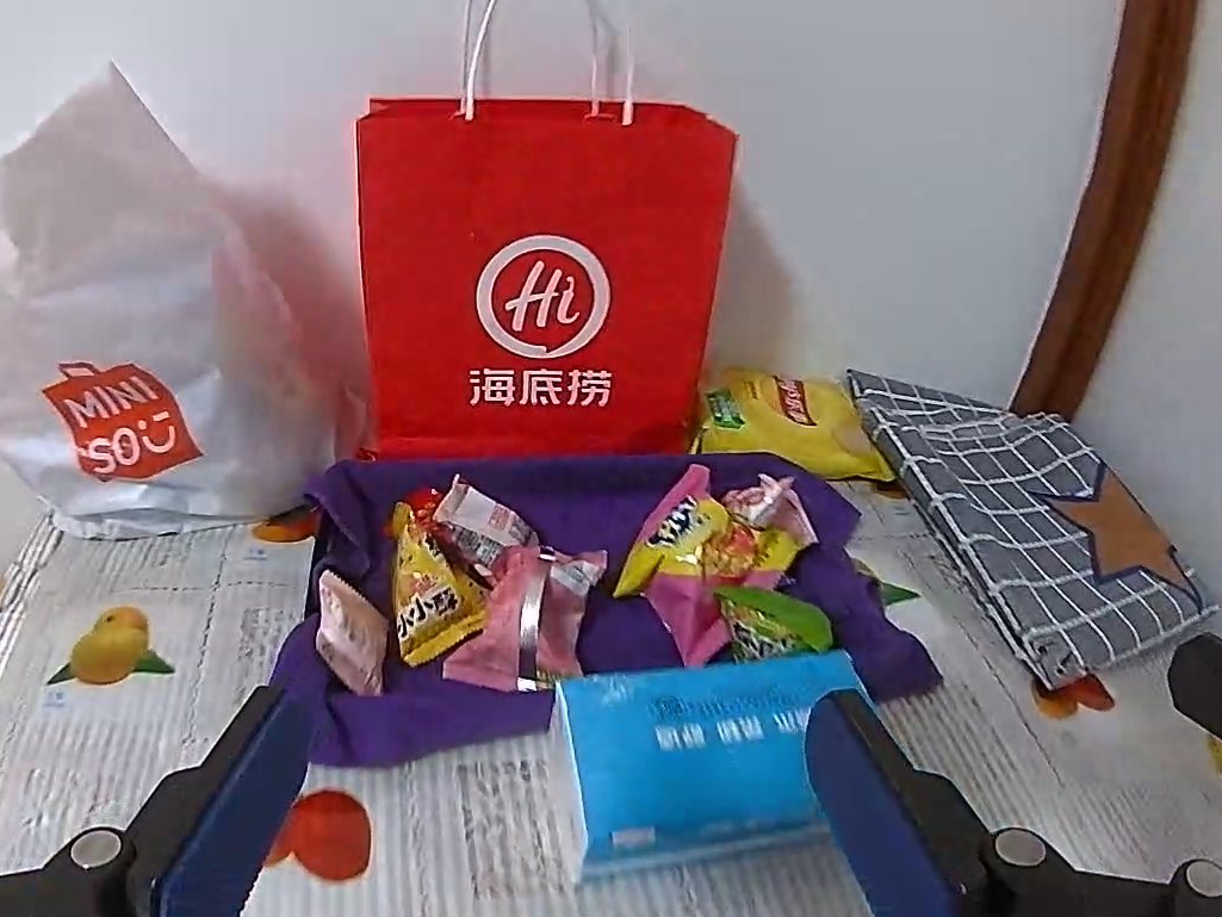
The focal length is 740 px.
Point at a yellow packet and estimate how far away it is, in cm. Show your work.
Location: (434, 601)
Endpoints: (393, 593), (479, 587)
Span in the image = sqrt((479 - 393)^2 + (593 - 587)^2) = 86 px
Real span ≈ 4.9 cm
Distance from the camera = focal length * real span / span in the image = 740 * 4.9 / 86 = 42.2 cm
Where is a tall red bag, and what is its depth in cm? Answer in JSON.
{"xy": [540, 246], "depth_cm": 42.9}
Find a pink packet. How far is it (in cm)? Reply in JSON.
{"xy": [540, 590], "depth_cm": 38.1}
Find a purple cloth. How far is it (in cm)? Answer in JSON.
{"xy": [580, 505], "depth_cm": 52.2}
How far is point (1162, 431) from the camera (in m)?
0.525
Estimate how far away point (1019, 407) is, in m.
0.701
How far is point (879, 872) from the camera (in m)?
0.079
